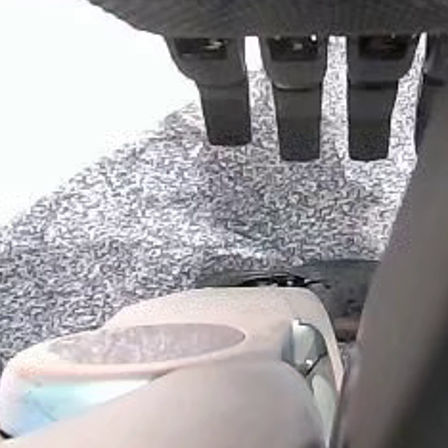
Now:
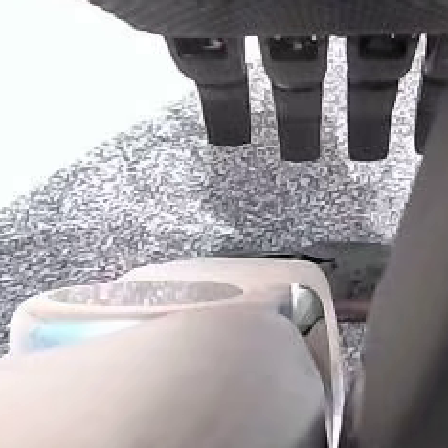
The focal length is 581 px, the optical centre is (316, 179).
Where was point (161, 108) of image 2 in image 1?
[144, 130]
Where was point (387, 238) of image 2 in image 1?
[380, 252]
